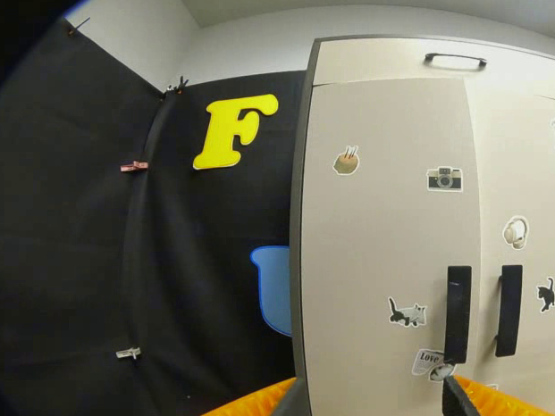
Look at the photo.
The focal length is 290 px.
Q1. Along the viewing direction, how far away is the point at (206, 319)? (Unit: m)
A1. 0.879 m

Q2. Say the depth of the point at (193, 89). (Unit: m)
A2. 1.166 m

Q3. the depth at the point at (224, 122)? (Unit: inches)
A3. 41.3 in

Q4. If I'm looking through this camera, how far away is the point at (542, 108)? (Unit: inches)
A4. 12.0 in

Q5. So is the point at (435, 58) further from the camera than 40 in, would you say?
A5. no

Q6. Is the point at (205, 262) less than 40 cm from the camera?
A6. no

